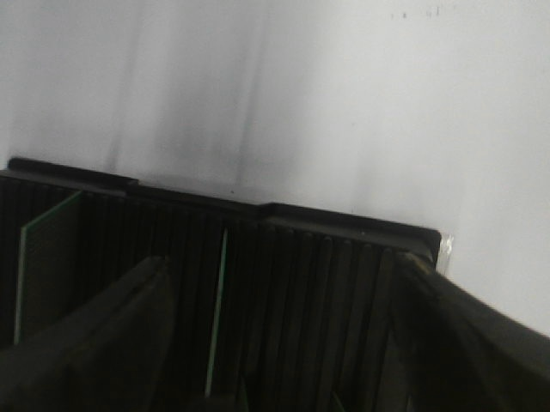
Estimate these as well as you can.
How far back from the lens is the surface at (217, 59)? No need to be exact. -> 10 inches
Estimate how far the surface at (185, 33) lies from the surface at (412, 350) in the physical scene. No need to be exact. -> 9 inches
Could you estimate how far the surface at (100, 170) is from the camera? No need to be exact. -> 10 inches
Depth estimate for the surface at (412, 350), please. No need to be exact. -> 4 inches
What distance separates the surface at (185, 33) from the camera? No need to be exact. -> 10 inches
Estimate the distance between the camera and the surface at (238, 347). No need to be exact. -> 8 inches
